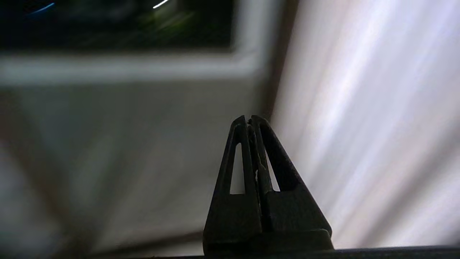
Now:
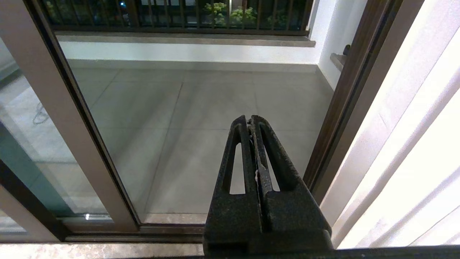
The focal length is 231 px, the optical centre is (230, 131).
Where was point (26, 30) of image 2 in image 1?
out of view
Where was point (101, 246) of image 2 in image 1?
out of view
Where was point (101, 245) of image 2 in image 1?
out of view
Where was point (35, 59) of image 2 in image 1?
out of view
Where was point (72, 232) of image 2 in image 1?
out of view
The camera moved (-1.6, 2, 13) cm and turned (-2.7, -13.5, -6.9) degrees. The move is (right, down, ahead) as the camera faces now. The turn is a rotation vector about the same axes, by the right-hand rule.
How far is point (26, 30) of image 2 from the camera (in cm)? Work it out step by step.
Match in image 1: out of view, so can't triangulate
Estimated depth ~ 41.8 cm
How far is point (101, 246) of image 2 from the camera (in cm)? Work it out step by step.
Match in image 1: out of view, so can't triangulate
Estimated depth ~ 95.4 cm
